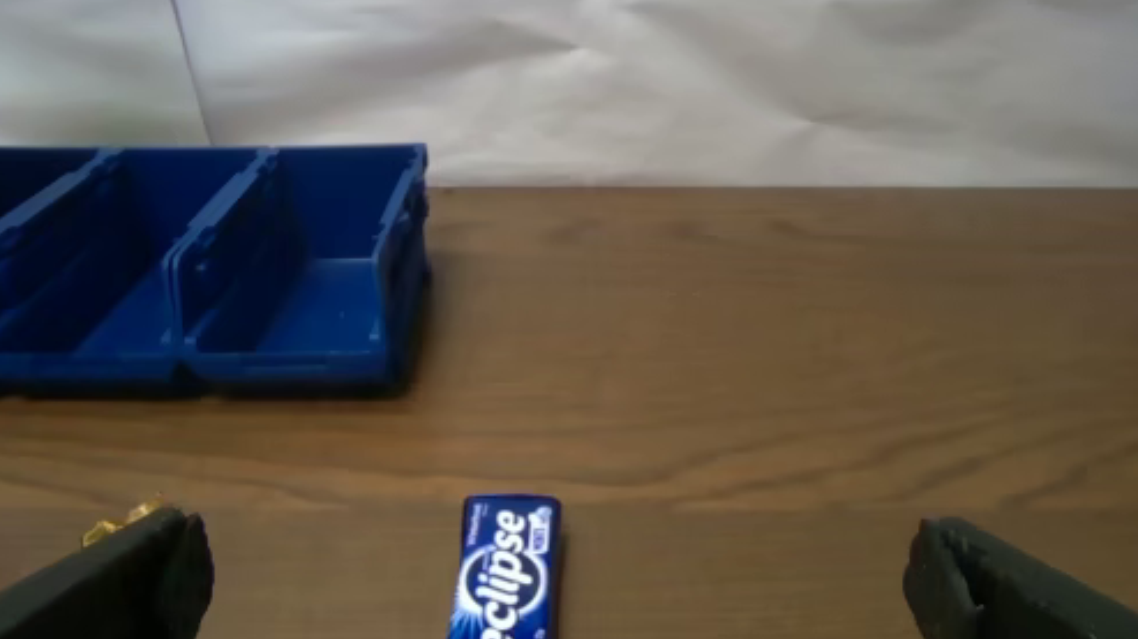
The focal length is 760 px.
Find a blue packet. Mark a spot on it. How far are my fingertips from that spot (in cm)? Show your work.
Where the fingertips would meet: at (568, 521), depth ≈ 9.9 cm
Blue packet: at (502, 635), depth ≈ 24.7 cm
Forward = object depth - fingertip depth = 24.7 - 9.9 = 14.8 cm
Right of the fingertips ≈ -2.1 cm
Down from the fingertips ≈ 8.3 cm
Straight-line distance = sqrt(forward^2 + right^2 + down^2) = sqrt(14.8^2 + (-2.1)^2 + 8.3^2) = 17.1 cm
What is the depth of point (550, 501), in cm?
29.6
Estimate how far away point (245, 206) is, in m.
0.41
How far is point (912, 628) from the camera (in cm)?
27.4
